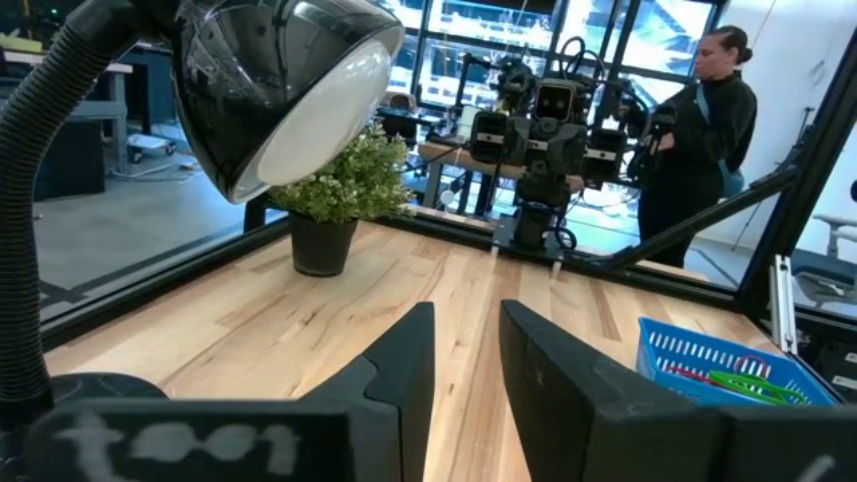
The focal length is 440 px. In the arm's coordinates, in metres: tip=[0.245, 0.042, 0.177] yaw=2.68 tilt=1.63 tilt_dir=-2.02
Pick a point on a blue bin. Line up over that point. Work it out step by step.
Blue bin: pixel (676, 347)
Spot straight below the gripper: below the picture
Offset right in the picture ~ 0.283 m
Offset up in the picture ~ 0.313 m
Picture right, in the arm's axes = (cos(yaw), sin(yaw)) = (cos(2.68), sin(2.68)) = (-0.895, 0.445)
Picture up, in the arm's axes = (-sin(yaw), cos(yaw)) = (-0.445, -0.895)
Move = offset right * picture right + offset up * picture up = 0.283 * (-0.895, 0.445) + 0.313 * (-0.445, -0.895) = (-0.393, -0.154) m
Goal = tip + move = (0.245, 0.042) + (-0.393, -0.154) = (-0.148, -0.112) m
Length of the move = sqrt((-0.393)**2 + (-0.154)**2) = 0.422 m
Lined up before moving (within 0.02 m)? 0.422 >= 0.02, so no
